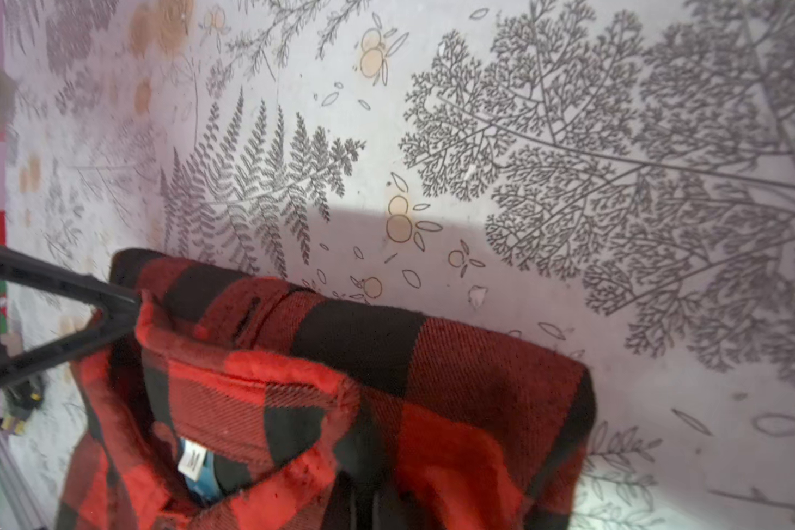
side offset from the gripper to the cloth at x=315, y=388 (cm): left by 1.3
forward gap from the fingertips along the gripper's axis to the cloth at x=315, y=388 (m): 0.016
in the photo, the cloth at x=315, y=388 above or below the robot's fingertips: above
